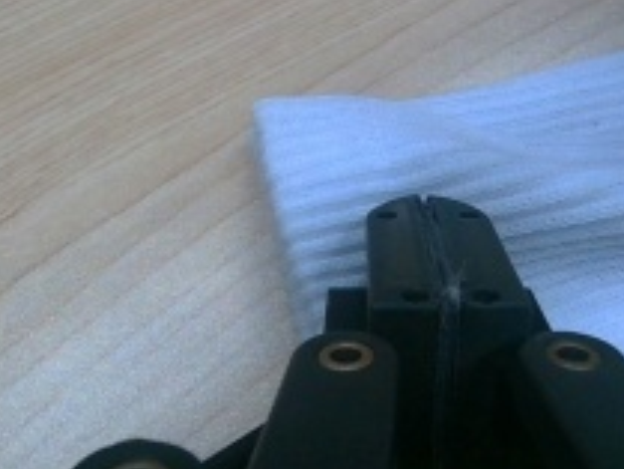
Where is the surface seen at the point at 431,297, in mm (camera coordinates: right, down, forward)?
(14, 8, 77)

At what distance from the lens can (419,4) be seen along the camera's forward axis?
0.497 ft

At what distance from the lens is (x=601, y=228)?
10.4cm

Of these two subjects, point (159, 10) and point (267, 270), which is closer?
point (267, 270)

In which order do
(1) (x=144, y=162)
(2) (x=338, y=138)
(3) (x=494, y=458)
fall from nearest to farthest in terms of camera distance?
(3) (x=494, y=458)
(2) (x=338, y=138)
(1) (x=144, y=162)

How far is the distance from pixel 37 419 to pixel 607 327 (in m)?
0.099

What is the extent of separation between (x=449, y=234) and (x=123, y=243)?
0.231 ft

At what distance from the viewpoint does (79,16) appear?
161 mm

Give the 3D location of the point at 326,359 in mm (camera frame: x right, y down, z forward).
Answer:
(2, 14, 72)

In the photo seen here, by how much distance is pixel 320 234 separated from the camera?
4.18 inches

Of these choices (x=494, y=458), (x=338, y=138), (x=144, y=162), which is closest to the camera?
(x=494, y=458)

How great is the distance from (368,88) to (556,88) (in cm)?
4.0

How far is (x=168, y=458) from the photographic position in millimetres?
63

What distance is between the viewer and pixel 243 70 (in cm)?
14.8

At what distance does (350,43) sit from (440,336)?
0.092 m

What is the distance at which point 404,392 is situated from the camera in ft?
0.254

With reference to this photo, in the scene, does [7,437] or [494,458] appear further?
[7,437]

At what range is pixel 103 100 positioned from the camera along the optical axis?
0.488 feet

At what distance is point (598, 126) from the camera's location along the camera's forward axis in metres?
0.119

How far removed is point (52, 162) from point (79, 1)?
46 mm

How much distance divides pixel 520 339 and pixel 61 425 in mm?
84

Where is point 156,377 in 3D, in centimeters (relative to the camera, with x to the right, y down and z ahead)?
(-2.8, 2.6, 12.0)
